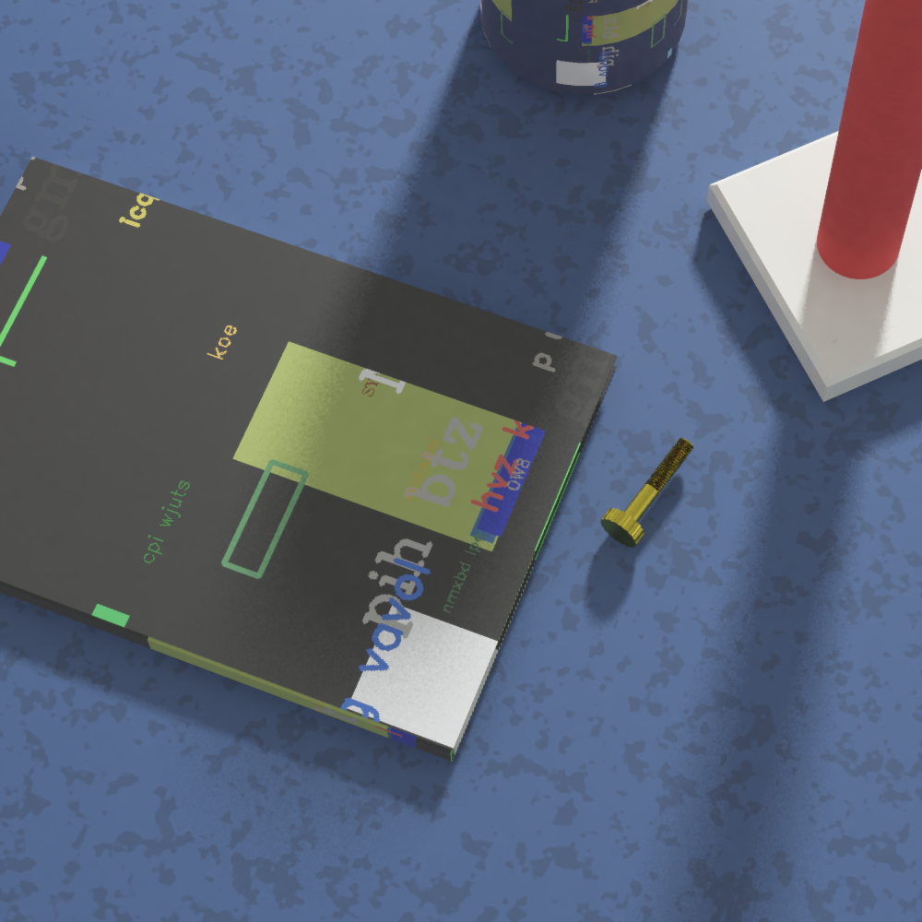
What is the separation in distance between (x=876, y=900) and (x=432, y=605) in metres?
0.167

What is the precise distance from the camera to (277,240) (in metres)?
0.873

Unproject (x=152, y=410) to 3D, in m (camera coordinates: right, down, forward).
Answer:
(-0.103, -0.017, 0.847)

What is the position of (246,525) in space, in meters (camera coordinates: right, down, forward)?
(-0.070, 0.021, 0.829)

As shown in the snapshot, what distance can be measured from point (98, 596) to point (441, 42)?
0.244 meters

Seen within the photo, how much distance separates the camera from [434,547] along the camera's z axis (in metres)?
0.824

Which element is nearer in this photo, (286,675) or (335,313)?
(286,675)

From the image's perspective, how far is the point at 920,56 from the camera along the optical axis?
2.400 ft

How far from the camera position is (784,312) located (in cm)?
85.1

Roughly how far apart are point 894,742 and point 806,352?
135mm

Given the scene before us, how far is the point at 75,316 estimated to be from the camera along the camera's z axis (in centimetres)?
86.2

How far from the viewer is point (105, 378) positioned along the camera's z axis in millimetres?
852

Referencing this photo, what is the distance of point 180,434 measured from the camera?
33.18 inches

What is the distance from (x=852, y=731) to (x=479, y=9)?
11.84 inches

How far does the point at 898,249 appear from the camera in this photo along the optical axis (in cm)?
84.8

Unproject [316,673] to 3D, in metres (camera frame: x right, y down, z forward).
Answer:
(-0.046, 0.068, 0.807)

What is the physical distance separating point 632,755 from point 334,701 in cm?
9.6

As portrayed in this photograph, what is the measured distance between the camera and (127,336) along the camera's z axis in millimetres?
859

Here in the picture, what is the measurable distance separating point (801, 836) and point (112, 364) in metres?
0.277
